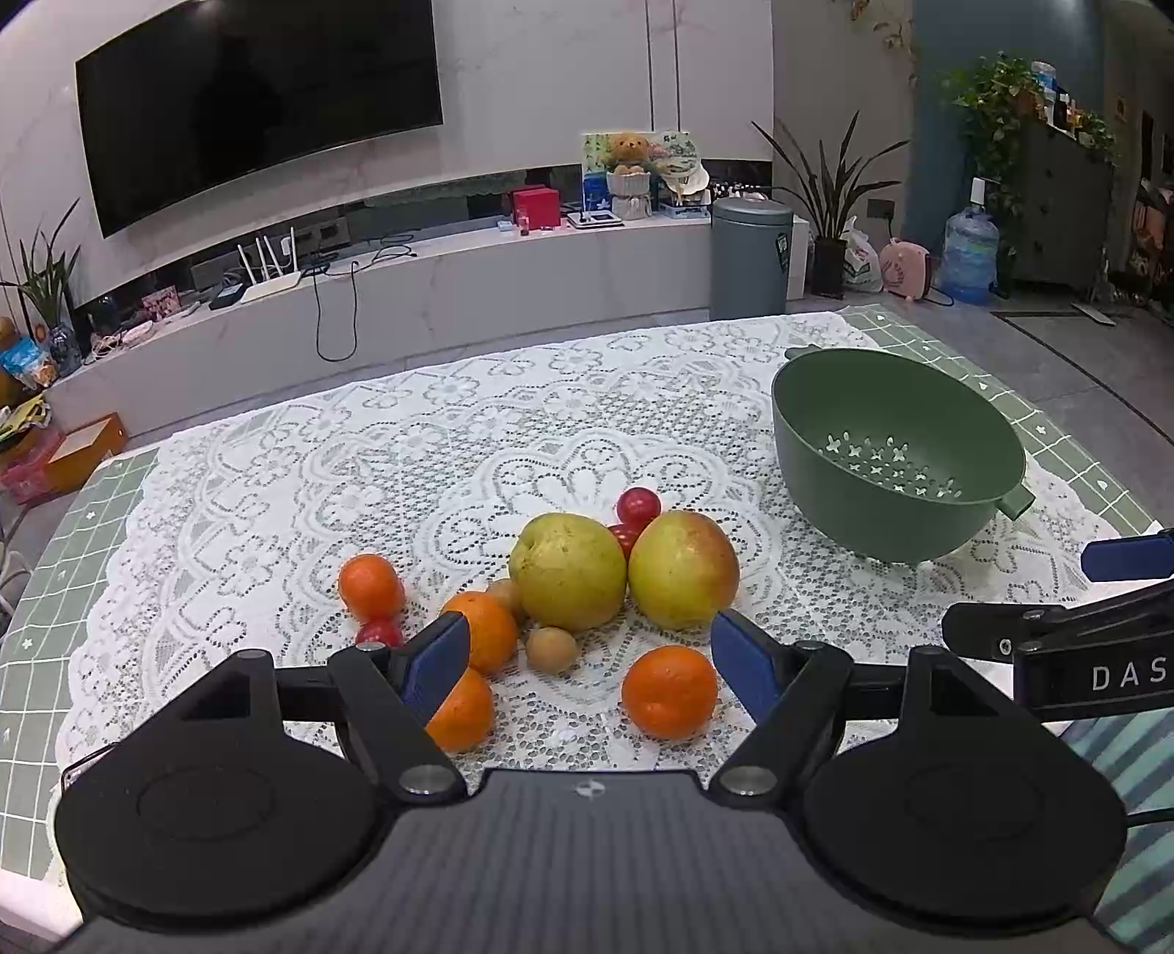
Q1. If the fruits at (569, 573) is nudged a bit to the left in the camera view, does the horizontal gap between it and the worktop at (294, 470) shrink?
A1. yes

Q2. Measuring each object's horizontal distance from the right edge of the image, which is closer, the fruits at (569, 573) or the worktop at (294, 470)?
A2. the fruits

